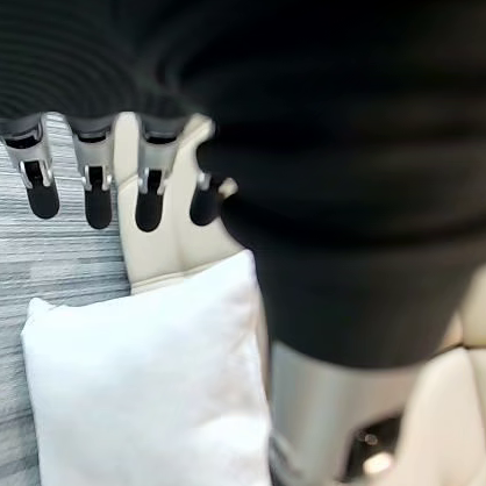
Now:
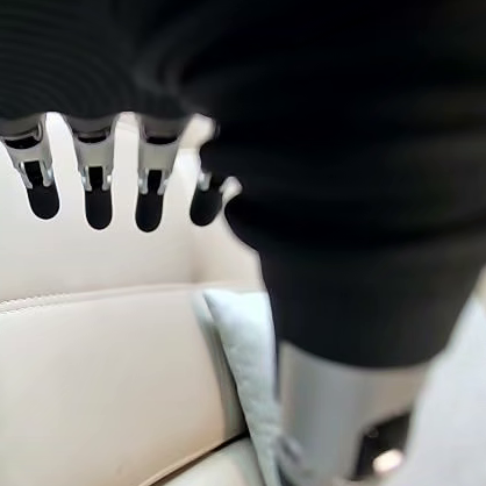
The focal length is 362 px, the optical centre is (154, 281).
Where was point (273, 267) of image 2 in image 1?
on the gripper
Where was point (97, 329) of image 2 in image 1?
hidden
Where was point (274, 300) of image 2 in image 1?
on the gripper
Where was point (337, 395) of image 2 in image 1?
on the gripper
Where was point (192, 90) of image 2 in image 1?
on the gripper
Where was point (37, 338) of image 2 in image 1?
hidden
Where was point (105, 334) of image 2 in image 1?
hidden
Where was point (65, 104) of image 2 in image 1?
on the gripper
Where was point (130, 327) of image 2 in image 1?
hidden
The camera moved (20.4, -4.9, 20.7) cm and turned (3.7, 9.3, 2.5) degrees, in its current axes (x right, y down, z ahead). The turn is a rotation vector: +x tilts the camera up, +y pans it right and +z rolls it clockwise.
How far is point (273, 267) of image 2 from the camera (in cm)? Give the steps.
In image 1: it moves with the camera, so can't triangulate
Depth ≈ 6.6 cm
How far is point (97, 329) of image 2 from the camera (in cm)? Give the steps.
In image 1: hidden, so can't triangulate
Depth ≈ 31.6 cm
